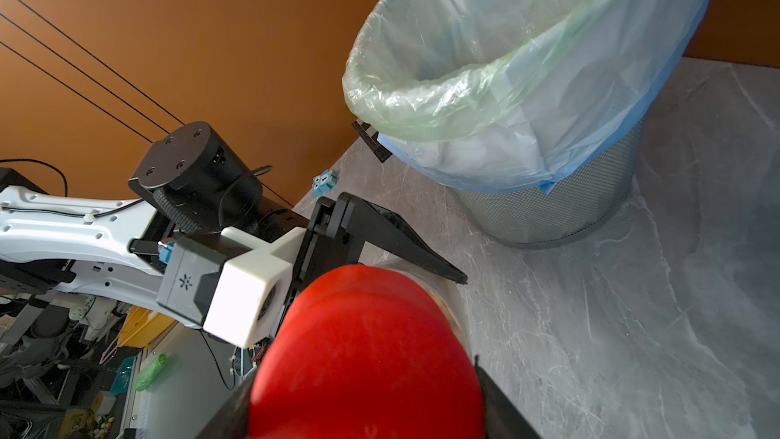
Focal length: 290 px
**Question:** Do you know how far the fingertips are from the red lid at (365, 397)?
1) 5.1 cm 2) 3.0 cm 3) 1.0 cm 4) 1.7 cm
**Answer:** 2) 3.0 cm

